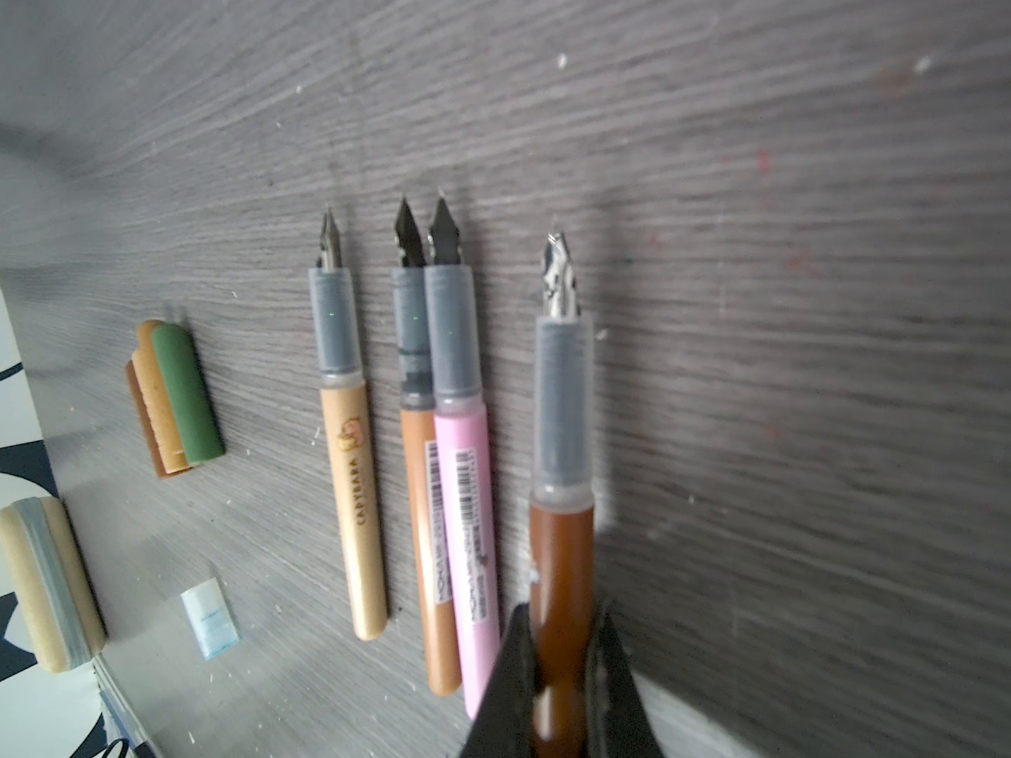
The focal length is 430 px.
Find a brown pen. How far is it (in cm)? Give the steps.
Position in the image: (410, 273)
Endpoints: (400, 205), (443, 696)
Size in pixels = sqrt((443 - 400)^2 + (696 - 205)^2) = 493 px
Real size ≈ 12.0 cm
Depth = focal length * real size / size in pixels = 430 * 12.0 / 493 = 10.5 cm
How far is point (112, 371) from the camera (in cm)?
27.0
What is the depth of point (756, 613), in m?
0.08
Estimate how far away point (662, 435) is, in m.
0.08
